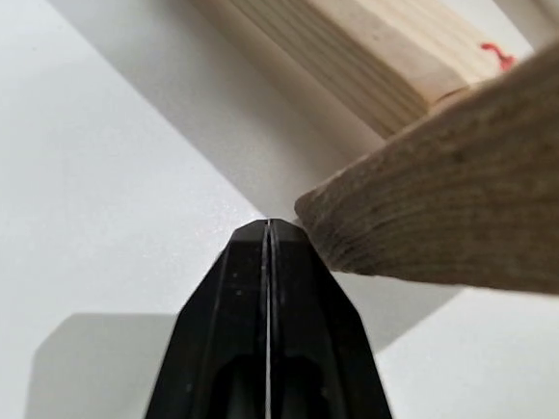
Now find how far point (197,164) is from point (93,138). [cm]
3.8 cm
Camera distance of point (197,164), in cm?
10.9 cm
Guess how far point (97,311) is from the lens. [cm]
8.6 cm
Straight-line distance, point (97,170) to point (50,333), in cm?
5.4 cm
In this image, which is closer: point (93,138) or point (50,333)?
Point (50,333)
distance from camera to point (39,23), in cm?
11.8 cm
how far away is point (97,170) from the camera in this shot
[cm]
10.1 cm
